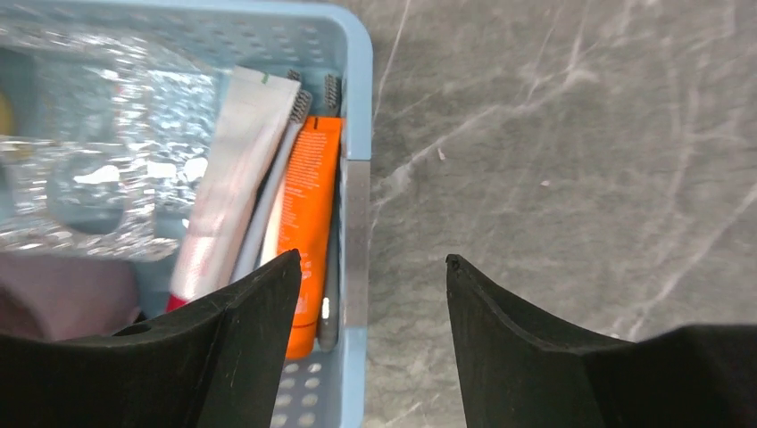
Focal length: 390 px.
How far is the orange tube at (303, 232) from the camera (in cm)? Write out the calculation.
True span ≈ 15.0 cm
Opposite edges: (290, 359), (316, 116)
Span in the image = √((316 − 290)² + (359 − 116)²) = 244 px
Depth = focal length × true span / span in the image = 390 × 15.0 / 244 = 24.0 cm
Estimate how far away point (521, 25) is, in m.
0.254
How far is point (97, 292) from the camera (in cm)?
21.0
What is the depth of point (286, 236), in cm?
23.1
